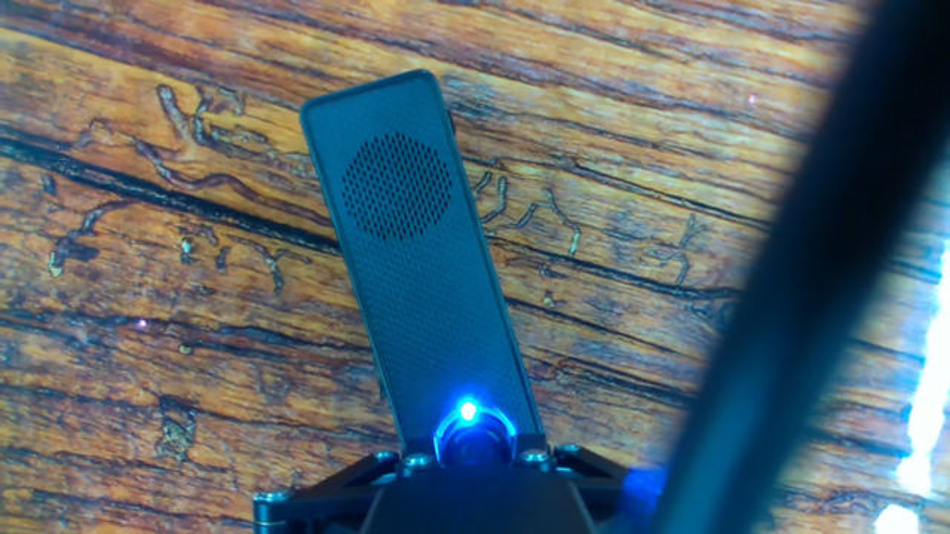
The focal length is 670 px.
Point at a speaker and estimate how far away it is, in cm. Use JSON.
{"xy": [377, 126], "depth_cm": 26.6}
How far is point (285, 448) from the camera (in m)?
0.34
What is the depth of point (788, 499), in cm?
35.0
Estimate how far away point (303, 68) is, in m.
0.33
